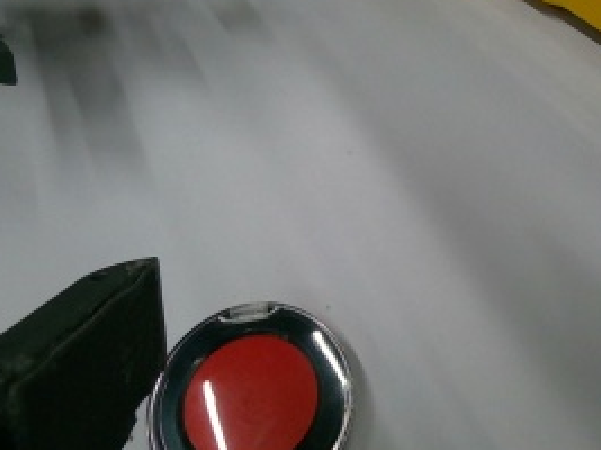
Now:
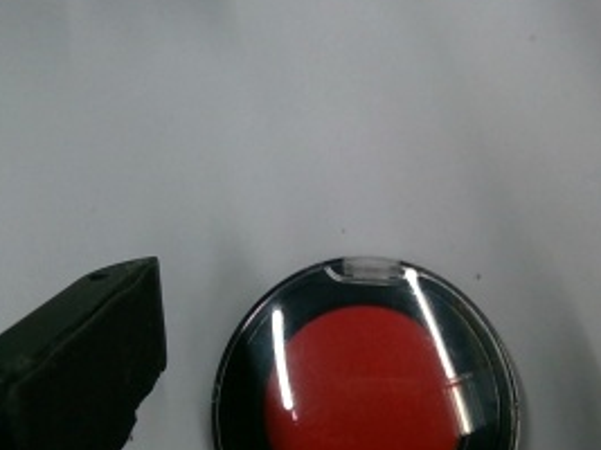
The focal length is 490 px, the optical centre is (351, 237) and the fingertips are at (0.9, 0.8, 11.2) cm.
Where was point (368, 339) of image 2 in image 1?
[252, 356]
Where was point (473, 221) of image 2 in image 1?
[320, 272]
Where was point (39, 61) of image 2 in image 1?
[14, 216]
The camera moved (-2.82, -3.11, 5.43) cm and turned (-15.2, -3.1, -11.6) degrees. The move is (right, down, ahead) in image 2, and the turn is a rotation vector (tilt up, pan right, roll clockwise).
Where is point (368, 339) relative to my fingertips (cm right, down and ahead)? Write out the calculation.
Same point in image 1: (252, 356)
Lens distortion: small
Corrected for the turn = (252, 356) rotated by (15.2, 3.1, 11.6) degrees = (273, 205)
Parallax in y = 205 - 339 = -134 px
Pixels from centre = 205 - 237 = -32 px
Depth = (focal length * move down - pixels from centre * move ahead) / parallax = (490 * (-3.11) - (-32) * 5.43) / (-134) = (-1523.9 - (-173.76)) / (-134) = -1350.14 / (-134) = 10.1 cm
Right of the camera = (x - centre x) * depth / focal length = (368 - 351) * 10.1 / 490 = 0.4 cm
Down from the camera = (y - centre y) * depth / focal length = (339 - 237) * 10.1 / 490 = 2.1 cm
From the fingertips = (right, down, depth) - fingertips = (0.4, 2.1, 10.1) - (0.9, 0.8, 11.2) = (-0.5, 1.3, -1.1) cm
Is that point where the fingertips would close? yes
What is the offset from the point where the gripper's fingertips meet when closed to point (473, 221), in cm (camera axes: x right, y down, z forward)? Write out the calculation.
Same point in image 1: (320, 272)
Lens distortion: small
Corrected for the turn = (320, 272) rotated by (15.2, 3.1, 11.6) degrees = (353, 137)
Parallax in x = 353 - 473 = -120 px
Pixels from centre = 353 - 351 = 2 px
Depth = (focal length * move right - pixels from centre * move ahead) / parallax = (490 * (-2.82) - 2 * 5.43) / (-120) = (-1381.8 - 10.86) / (-120) = -1392.66 / (-120) = 11.6 cm
Right of the camera = (x - centre x) * depth / focal length = (473 - 351) * 11.6 / 490 = 2.9 cm
Down from the camera = (y - centre y) * depth / focal length = (221 - 237) * 11.6 / 490 = -0.4 cm
From the fingertips = (right, down, depth) - fingertips = (2.9, -0.4, 11.6) - (0.9, 0.8, 11.2) = (2.0, -1.2, 0.4) cm
Is that point where the fingertips would close? maybe
